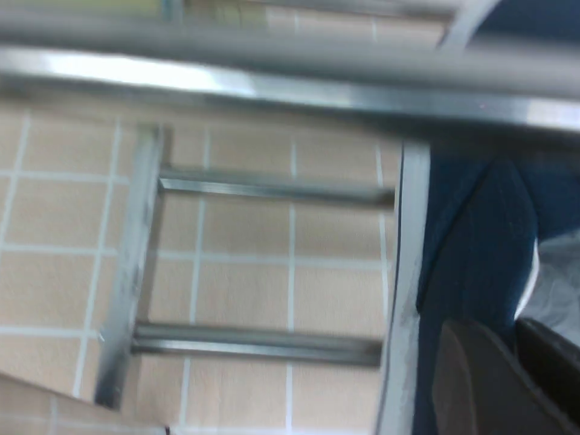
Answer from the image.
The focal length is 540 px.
what is distance of the surface at (79,202) to the camera
Answer in cm. Just the number.

28.3

Depth of the surface at (95,129) minus depth of the surface at (518,335)? Answer in cm. Just the number.

19.6

Give me the depth of the surface at (503,357). Answer in cm. Just the number.

9.6

How far from the camera would you say the surface at (80,357) is? Answer in cm. Just the number.

25.1

How far do you reckon the surface at (118,216) is from the surface at (79,202)? Answer in cm. Just the number.

2.2

What is the depth value of the surface at (118,216)? Answer in cm. Just the number.

28.2

Say the depth of the surface at (47,316). Answer in cm. Just the number.

25.7

